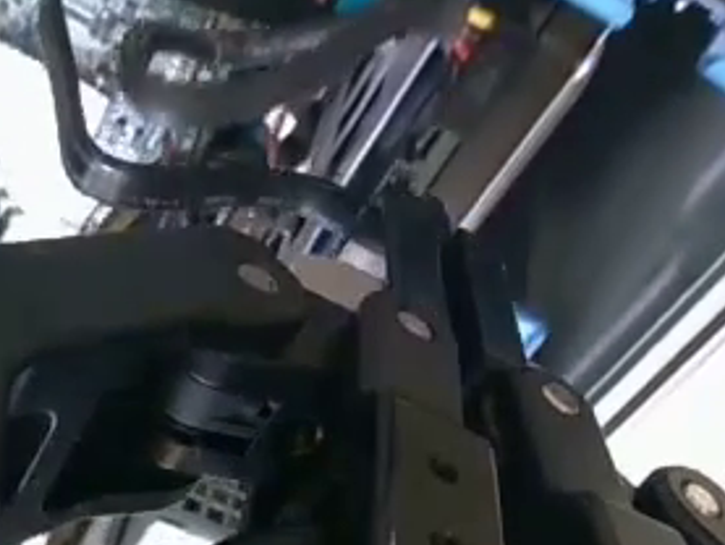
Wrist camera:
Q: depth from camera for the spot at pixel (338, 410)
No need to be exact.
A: 0.11 metres.
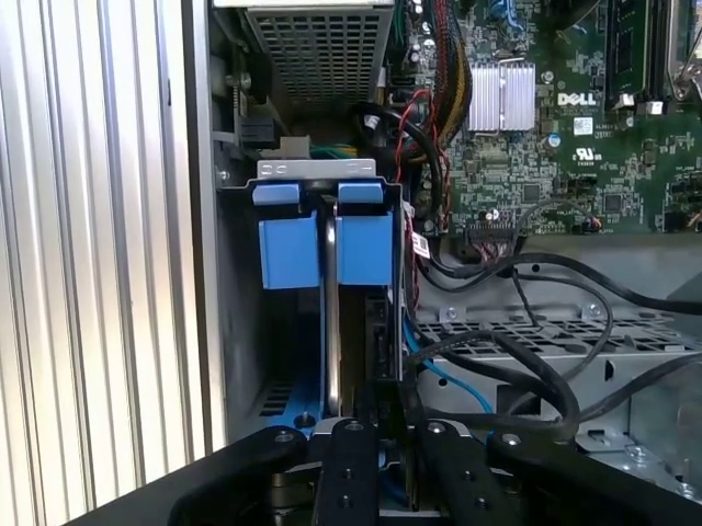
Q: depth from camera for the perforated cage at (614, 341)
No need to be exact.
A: 0.26 metres.
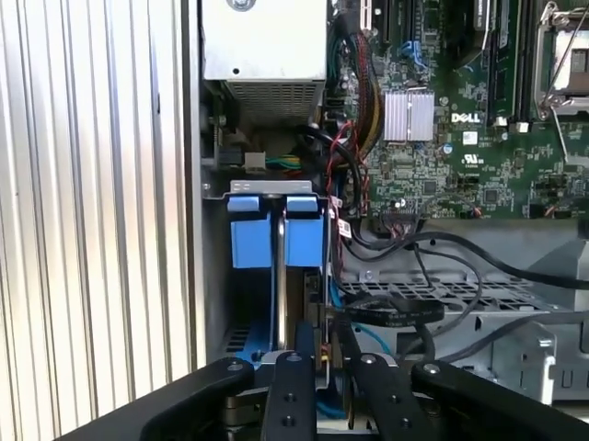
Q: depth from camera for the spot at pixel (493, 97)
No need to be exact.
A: 0.32 metres.
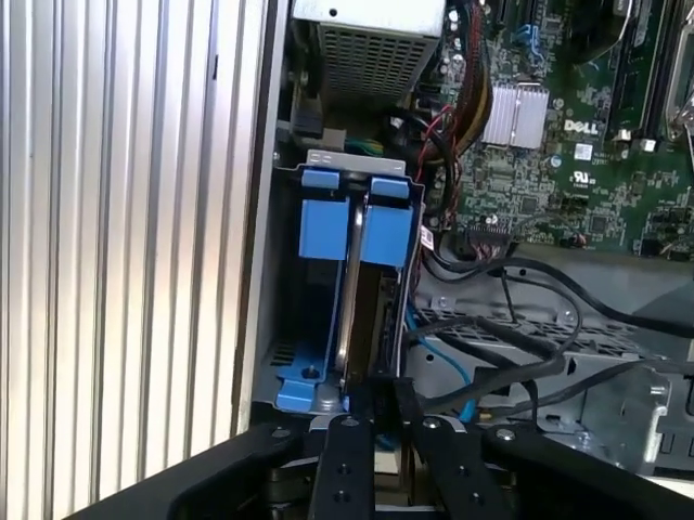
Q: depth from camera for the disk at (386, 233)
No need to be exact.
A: 0.20 metres.
